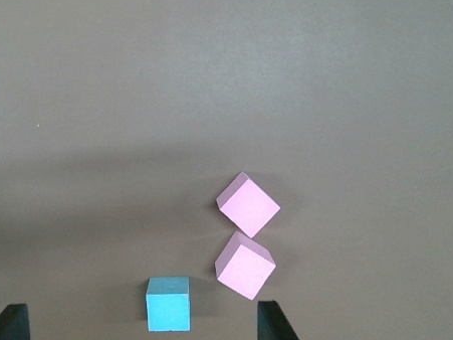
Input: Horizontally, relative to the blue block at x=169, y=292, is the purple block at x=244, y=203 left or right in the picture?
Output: right
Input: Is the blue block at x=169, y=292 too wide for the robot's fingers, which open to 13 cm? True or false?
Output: False
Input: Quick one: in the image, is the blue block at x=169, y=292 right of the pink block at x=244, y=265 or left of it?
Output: left
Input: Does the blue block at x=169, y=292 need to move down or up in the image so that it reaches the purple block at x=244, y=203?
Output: up
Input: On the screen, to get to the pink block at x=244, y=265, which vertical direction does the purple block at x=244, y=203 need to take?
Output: down
